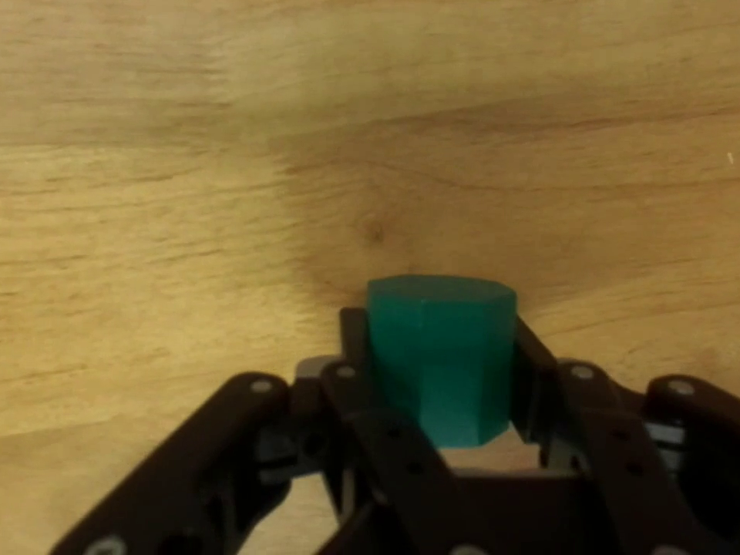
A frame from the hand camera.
Guess how far point x=19, y=354 is from the lens. (in mm) Answer: 164mm
I need to know: is point x=290, y=281 nearer the camera than point x=455, y=424 is? (Y/N) Answer: N
Which lies at a shorter distance from the camera: the green many-sided block at x=445, y=370 or point x=621, y=118? Answer: The green many-sided block at x=445, y=370
What distance separates the green many-sided block at x=445, y=370 from point x=56, y=279? (in mm) Answer: 116mm
Give the depth of point x=56, y=279 relative to the camera. (in mm) Answer: 161mm
